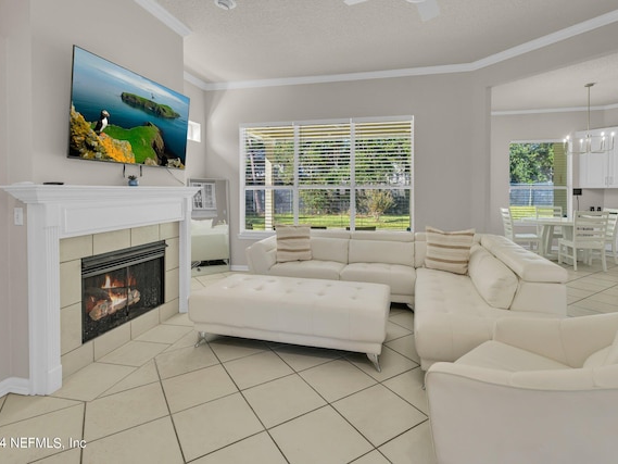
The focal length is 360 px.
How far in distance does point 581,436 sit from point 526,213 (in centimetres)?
739

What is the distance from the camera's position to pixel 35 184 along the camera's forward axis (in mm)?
2250

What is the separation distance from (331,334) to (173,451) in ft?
3.97

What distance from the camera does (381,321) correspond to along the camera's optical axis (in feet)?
8.15

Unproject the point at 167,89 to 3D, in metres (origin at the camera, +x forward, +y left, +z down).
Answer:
(3.36, 1.30, -1.31)

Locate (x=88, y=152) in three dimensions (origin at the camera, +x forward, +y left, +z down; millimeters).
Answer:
(2610, 1574, -566)

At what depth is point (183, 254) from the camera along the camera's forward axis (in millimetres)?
3792

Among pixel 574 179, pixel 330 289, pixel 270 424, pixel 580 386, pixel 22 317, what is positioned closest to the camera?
pixel 580 386

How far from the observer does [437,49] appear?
4327mm

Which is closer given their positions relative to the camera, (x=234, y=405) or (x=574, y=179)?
(x=234, y=405)

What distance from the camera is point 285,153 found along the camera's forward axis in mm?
5627

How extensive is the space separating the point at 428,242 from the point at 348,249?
956 mm

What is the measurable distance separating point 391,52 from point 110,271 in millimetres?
3916

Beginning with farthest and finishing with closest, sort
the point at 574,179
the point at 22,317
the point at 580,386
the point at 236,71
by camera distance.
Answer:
the point at 574,179 → the point at 236,71 → the point at 22,317 → the point at 580,386

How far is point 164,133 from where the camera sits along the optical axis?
134 inches

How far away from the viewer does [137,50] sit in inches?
126

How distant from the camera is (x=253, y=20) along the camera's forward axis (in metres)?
3.60

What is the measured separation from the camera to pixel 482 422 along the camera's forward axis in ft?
4.13

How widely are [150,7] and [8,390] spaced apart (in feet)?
10.5

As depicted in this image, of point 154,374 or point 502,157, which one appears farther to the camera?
point 502,157

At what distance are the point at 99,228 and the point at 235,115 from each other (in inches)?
138

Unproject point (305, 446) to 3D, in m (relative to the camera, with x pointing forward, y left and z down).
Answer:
(1.77, 0.02, 1.05)

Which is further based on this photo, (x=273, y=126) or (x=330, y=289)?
(x=273, y=126)
